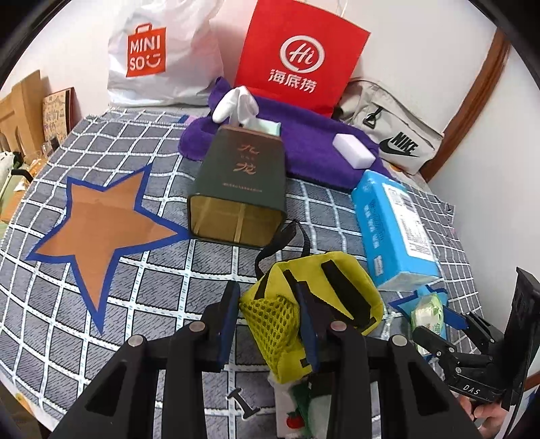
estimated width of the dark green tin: 75 millimetres.
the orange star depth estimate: 163 millimetres.
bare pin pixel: Not in frame.
